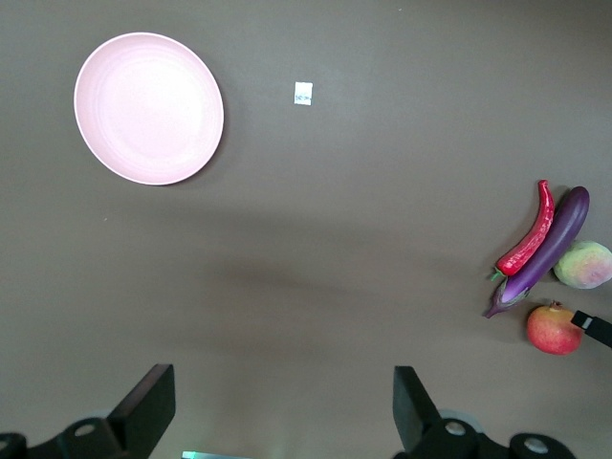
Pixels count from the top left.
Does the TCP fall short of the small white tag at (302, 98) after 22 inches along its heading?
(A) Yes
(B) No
(B)
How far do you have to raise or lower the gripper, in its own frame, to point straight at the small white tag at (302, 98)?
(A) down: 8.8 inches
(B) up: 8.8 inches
(B)
